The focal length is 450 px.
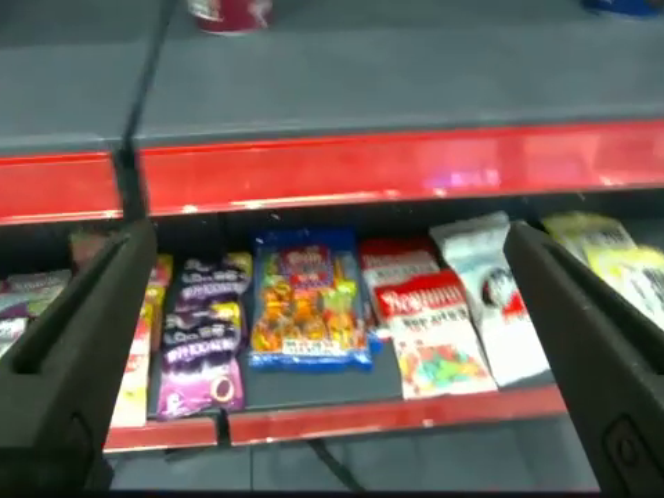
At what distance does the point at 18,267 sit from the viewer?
705 millimetres

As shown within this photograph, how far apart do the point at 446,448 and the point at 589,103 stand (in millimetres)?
805

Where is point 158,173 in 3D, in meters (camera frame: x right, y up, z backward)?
(-0.100, 0.043, -0.255)

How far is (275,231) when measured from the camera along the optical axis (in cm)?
70.8

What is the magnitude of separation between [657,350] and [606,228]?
0.79 metres

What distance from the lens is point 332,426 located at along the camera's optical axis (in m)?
0.58

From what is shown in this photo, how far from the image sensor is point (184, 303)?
25.25 inches

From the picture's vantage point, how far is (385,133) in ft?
0.87

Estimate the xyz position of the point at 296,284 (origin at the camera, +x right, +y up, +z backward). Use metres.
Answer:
(-0.051, -0.052, -0.645)

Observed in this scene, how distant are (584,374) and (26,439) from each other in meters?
0.10

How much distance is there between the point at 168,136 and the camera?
252mm

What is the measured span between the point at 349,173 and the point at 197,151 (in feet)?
0.29

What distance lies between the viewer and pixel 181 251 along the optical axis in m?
0.71

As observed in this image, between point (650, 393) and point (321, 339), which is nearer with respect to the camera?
point (650, 393)

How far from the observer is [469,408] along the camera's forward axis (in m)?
0.60

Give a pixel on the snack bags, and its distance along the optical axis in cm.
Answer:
(307, 305), 62.5 cm

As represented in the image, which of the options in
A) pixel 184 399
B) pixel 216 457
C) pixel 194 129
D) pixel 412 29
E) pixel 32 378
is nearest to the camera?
pixel 32 378

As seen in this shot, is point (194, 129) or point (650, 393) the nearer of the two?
point (650, 393)
